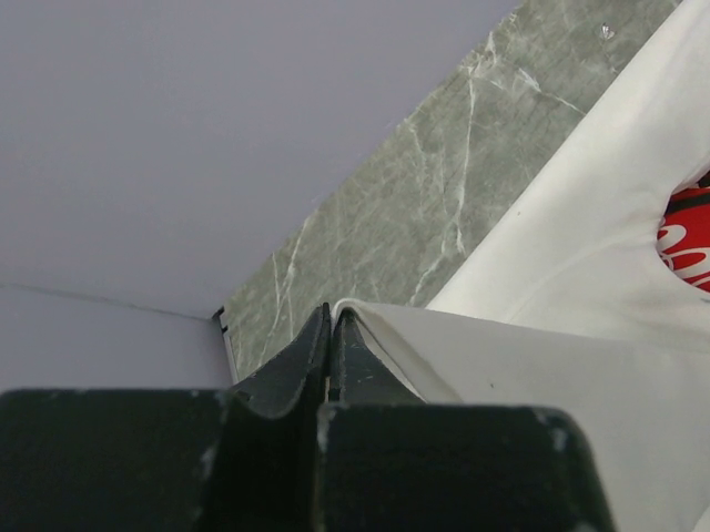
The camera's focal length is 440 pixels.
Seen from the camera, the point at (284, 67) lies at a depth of thirty-seven centimetres.
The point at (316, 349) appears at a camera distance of ten centimetres.
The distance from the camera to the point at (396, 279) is forty centimetres.
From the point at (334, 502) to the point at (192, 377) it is fifty-eight centimetres.
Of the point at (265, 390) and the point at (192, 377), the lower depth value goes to the point at (265, 390).
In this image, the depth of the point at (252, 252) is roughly fifty-four centimetres.
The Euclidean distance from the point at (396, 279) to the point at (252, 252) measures twenty-two centimetres.
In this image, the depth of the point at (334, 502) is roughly three centimetres.
